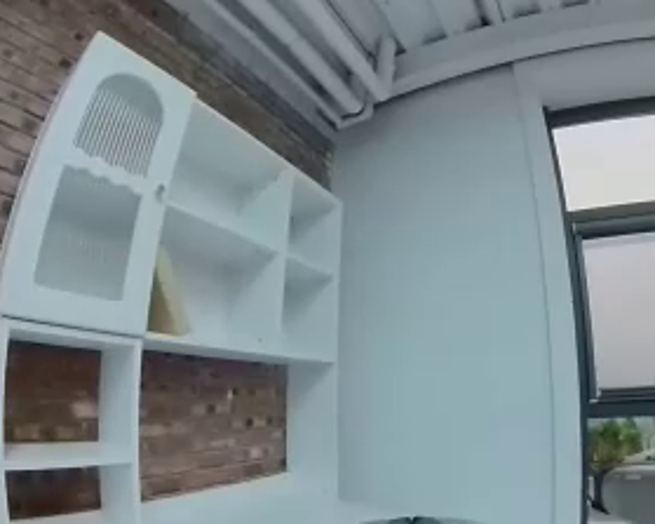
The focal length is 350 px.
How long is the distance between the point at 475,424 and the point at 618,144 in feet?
5.11

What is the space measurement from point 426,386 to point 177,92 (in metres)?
1.28

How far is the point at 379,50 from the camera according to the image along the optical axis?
1.83 m

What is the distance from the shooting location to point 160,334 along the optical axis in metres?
0.80

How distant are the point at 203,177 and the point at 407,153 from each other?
985 millimetres

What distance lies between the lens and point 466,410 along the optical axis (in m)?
1.18

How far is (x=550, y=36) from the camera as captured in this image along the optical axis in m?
1.38

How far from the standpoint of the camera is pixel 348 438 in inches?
56.50

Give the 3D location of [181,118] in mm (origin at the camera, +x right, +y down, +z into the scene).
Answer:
(-383, -376, 933)

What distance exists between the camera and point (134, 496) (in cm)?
63.8

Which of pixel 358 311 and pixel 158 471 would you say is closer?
pixel 158 471

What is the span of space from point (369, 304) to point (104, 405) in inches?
43.27

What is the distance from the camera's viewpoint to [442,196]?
1.56m

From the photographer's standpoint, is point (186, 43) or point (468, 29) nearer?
point (186, 43)

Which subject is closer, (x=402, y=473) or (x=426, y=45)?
(x=402, y=473)

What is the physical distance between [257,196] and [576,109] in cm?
165.6

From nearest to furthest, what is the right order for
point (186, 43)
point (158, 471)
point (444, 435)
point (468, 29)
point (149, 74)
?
point (149, 74), point (158, 471), point (444, 435), point (186, 43), point (468, 29)

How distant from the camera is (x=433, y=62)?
172.4 cm

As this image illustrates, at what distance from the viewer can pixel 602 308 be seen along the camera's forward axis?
4.243ft

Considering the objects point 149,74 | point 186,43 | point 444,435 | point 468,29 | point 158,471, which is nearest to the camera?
point 149,74

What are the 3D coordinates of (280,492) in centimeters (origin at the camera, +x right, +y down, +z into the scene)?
(-20.9, 82.7, 114.9)

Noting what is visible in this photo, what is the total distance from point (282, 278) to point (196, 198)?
0.41m

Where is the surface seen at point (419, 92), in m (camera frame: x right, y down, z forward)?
(0.459, -0.939, 1.868)
